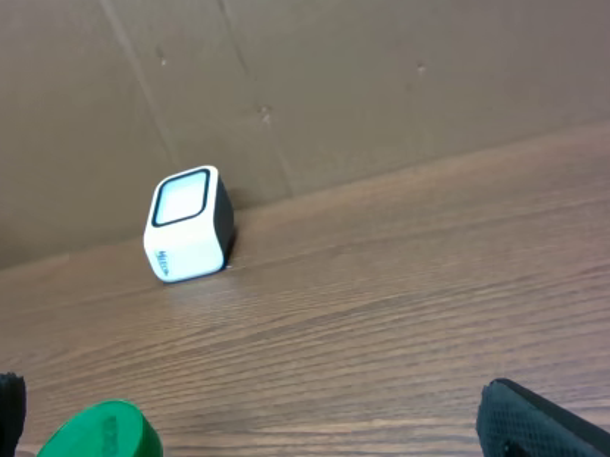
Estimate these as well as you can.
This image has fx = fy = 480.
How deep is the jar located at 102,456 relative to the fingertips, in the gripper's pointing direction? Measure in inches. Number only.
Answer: 3.8
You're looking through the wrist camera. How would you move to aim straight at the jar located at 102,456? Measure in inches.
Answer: 3.0 to the left and 5.2 down
